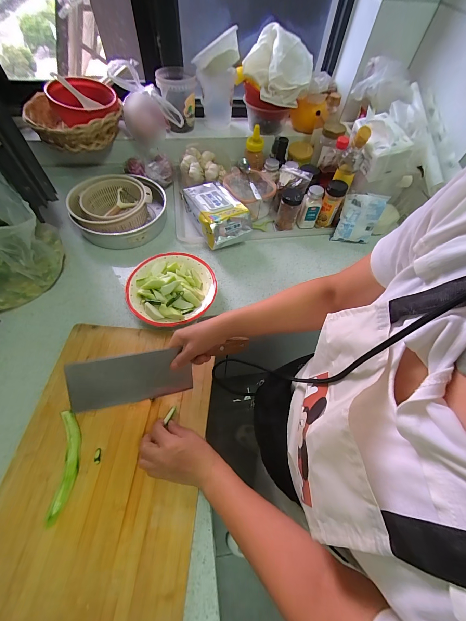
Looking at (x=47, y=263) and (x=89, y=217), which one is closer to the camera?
(x=47, y=263)

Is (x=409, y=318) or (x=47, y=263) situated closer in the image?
(x=409, y=318)

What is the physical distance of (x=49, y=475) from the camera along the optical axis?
41.0 cm

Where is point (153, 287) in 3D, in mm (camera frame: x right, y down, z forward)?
(-180, -51, 562)

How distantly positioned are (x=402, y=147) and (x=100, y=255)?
80.0 cm

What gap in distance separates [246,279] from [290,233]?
8.43 inches

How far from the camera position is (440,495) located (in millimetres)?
148

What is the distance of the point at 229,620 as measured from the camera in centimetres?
89.6

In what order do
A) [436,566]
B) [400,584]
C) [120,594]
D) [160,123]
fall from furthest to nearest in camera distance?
[160,123], [120,594], [400,584], [436,566]

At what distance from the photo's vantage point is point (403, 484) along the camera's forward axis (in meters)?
0.167

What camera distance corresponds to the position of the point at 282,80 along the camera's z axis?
71.1cm

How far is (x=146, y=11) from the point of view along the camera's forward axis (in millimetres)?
619

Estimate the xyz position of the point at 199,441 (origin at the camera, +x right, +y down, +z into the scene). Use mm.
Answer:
(-54, 214, 406)

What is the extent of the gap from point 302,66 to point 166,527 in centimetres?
111.8

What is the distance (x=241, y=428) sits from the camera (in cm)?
117.5

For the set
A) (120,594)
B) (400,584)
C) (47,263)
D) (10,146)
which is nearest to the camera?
(400,584)

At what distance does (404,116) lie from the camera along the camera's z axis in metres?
0.630

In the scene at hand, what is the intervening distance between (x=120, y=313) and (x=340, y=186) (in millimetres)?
665

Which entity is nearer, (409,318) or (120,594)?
(409,318)

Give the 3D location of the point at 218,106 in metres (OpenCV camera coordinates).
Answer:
(-0.047, -0.652, 0.797)

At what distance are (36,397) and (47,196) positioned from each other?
1.406 feet

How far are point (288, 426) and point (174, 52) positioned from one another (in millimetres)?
1022

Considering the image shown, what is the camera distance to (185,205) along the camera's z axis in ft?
2.524
